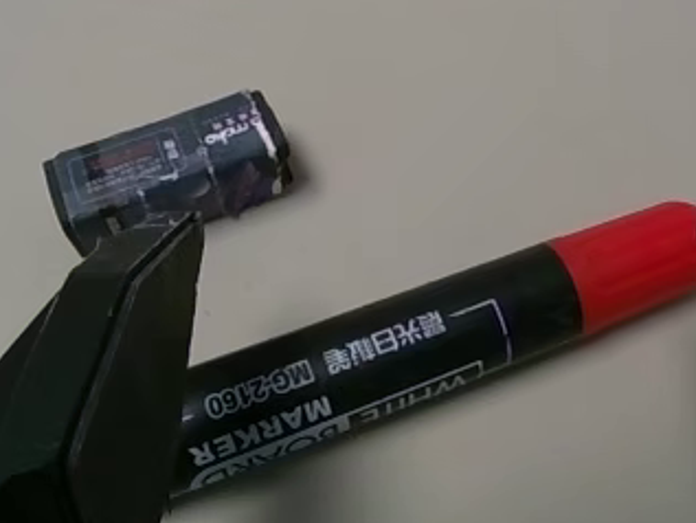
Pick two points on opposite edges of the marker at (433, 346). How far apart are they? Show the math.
True size ≈ 1.8 cm
Edges: (413, 291), (451, 392)
Size in the image = √((451 - 413)² + (392 - 291)²) = 108 px
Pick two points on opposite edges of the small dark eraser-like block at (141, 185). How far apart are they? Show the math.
True size ≈ 4.1 cm
Edges: (59, 214), (283, 138)
Size in the image = √((283 - 59)² + (214 - 138)²) = 237 px
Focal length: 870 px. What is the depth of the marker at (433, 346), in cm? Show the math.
Depth = focal length × true size / size in the image = 870 × 1.8 / 108 = 14.5 cm
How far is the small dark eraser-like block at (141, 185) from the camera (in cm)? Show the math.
Depth = focal length × true size / size in the image = 870 × 4.1 / 237 = 15.1 cm
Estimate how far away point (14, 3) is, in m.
0.187
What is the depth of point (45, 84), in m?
0.178
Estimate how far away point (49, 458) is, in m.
0.075
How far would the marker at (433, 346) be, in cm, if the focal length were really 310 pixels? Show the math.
Depth = focal length × true size / size in the image = 310 × 1.8 / 108 = 5.2 cm
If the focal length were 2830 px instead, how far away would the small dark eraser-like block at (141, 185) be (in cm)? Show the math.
Depth = focal length × true size / size in the image = 2830 × 4.1 / 237 = 49.0 cm
